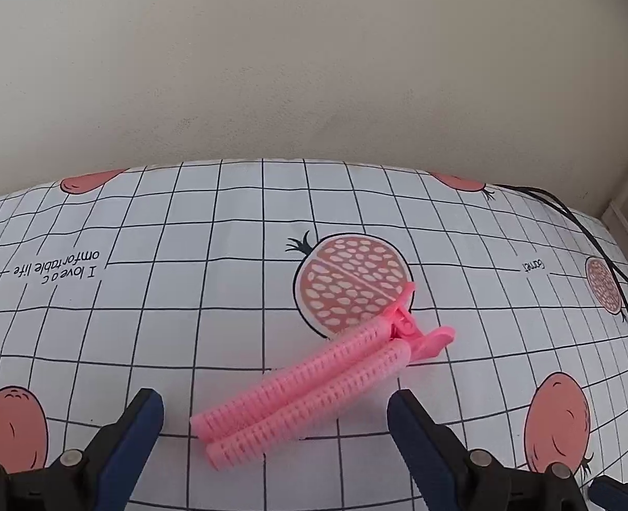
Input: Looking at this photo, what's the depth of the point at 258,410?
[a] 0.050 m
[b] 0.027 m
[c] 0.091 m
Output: c
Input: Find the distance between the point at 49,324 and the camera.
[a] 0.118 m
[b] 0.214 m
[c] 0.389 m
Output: a
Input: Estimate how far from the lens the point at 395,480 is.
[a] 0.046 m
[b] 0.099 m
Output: b
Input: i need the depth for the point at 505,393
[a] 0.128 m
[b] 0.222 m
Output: a
